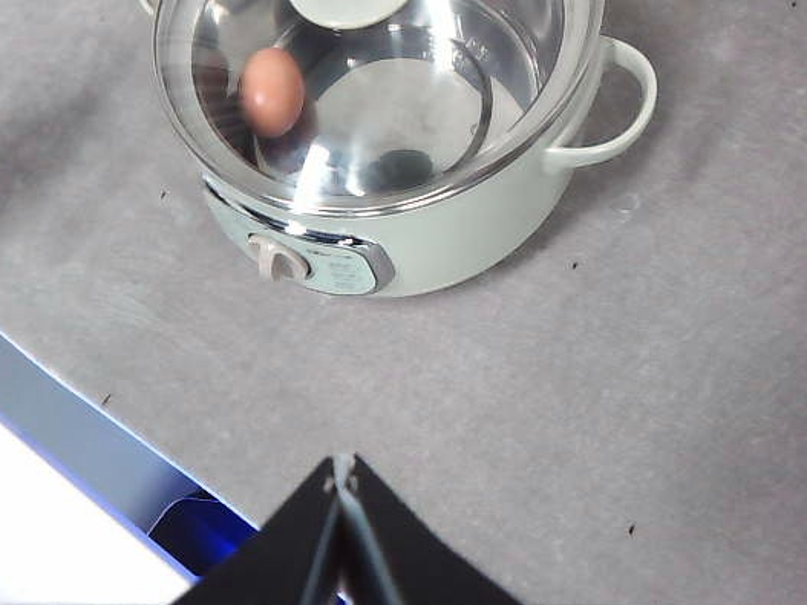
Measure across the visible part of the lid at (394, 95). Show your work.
True size ≈ 21.3 cm
Edge pixels: (166, 95), (570, 95)
Apparent size = 570 − 166 = 404 px
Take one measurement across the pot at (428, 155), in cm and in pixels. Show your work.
True size ≈ 23.4 cm
Edge pixels: (181, 136), (639, 136)
Apparent size = 639 − 181 = 458 px
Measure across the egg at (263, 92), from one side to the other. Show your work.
True size ≈ 4.3 cm
Edge pixels: (239, 92), (303, 92)
Apparent size = 303 − 239 = 64 px
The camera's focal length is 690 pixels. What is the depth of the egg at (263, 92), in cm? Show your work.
Depth = focal length × true size ÷ apparent size = 690 × 4.3 ÷ 64 = 46.4 cm
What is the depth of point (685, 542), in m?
0.39
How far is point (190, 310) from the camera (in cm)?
49.3
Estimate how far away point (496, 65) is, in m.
0.45
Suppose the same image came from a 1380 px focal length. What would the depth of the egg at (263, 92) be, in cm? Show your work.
Depth = focal length × true size ÷ apparent size = 1380 × 4.3 ÷ 64 = 92.7 cm
